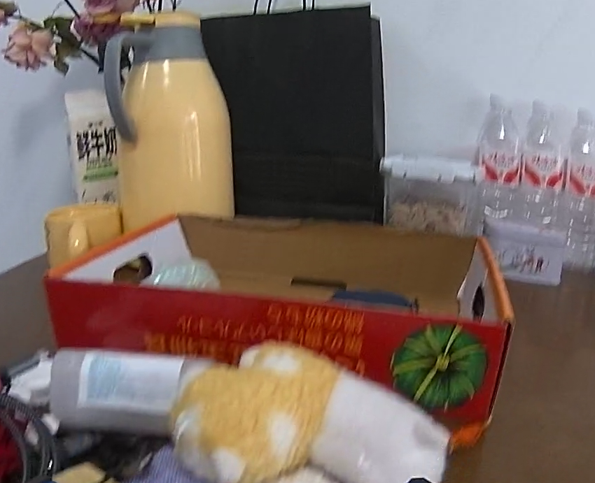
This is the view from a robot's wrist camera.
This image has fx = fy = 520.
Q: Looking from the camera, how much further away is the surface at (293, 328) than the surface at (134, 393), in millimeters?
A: roughly 64 mm
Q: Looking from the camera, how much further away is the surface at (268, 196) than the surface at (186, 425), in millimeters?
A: roughly 497 mm
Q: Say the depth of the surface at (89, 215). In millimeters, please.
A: roughly 570 mm
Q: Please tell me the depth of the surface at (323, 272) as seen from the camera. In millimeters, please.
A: roughly 542 mm
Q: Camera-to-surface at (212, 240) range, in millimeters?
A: roughly 565 mm
